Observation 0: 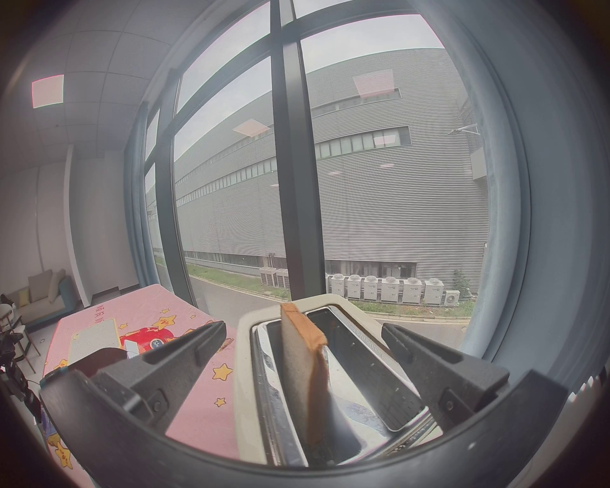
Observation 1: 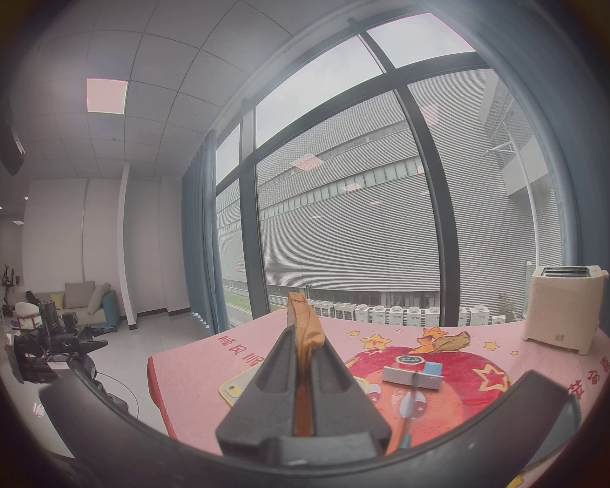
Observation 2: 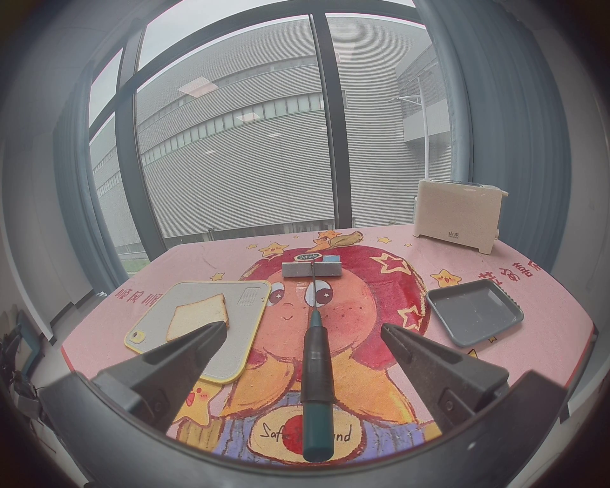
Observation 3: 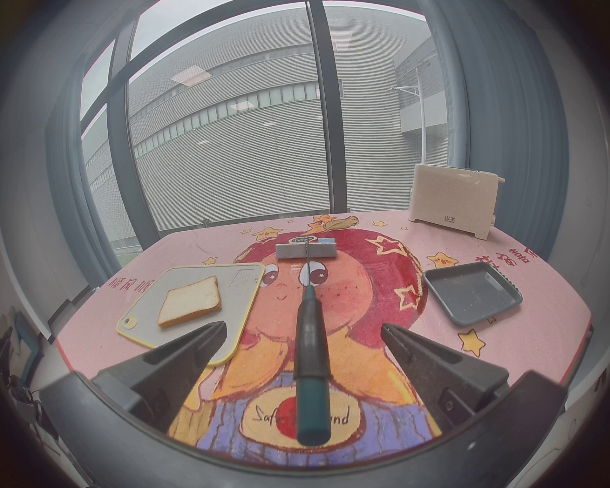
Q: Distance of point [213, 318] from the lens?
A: 0.196 m
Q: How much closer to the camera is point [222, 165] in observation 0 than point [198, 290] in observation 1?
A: 1.074 m
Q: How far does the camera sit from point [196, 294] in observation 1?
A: 2.161 m
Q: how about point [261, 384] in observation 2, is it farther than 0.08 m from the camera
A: yep
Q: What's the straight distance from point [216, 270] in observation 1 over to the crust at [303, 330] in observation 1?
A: 1.970 m
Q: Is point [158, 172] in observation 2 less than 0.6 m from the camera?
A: nope
